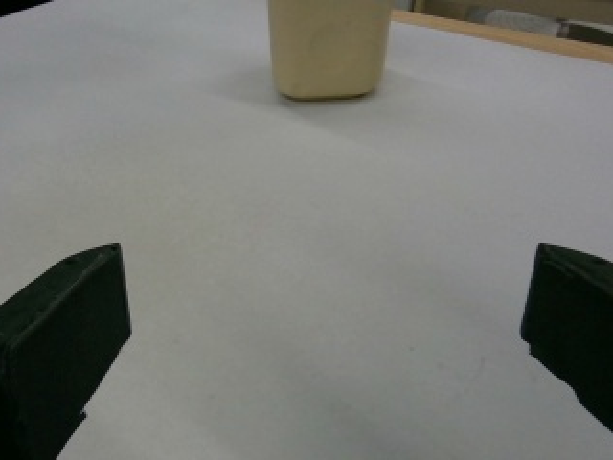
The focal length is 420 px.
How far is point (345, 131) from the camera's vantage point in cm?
28.5

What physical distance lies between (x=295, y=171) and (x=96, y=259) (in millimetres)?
182

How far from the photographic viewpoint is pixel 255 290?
7.53 inches

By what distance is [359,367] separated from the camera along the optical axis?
0.164m

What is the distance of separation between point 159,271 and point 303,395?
0.305 ft

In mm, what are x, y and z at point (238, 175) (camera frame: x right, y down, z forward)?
(-42, -33, 253)

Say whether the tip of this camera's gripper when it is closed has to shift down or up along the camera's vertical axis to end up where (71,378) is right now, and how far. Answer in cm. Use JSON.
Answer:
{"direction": "down", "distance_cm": 1.9}

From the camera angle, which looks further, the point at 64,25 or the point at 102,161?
the point at 64,25

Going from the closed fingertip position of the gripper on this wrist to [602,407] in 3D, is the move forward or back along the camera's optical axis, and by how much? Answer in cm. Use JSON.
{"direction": "back", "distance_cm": 3.7}

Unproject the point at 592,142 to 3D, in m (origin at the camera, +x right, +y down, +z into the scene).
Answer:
(0.181, -0.055, 0.270)

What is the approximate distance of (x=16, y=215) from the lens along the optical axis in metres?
0.230

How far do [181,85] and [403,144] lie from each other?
0.191 metres

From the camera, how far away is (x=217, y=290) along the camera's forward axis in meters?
0.192

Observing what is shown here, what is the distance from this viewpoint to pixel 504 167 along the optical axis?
0.253m

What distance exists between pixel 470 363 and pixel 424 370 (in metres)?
0.019

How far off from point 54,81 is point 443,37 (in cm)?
35.6

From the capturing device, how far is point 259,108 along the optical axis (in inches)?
12.21

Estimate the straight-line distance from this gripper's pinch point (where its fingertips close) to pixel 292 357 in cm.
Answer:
7.1

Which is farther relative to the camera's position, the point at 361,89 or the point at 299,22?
the point at 361,89

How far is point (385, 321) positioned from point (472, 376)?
3.8 cm

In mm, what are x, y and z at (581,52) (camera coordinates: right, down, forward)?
(262, -169, 407)

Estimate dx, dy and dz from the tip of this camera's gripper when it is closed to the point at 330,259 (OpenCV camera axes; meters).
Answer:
(0.008, 0.008, 0.091)

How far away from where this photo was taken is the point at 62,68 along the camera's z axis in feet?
1.220

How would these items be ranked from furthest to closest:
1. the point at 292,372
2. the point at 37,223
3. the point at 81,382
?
the point at 37,223
the point at 292,372
the point at 81,382

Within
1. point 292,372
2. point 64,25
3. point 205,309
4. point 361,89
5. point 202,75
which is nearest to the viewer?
point 292,372

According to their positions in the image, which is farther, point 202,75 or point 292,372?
point 202,75

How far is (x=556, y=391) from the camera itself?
0.515ft
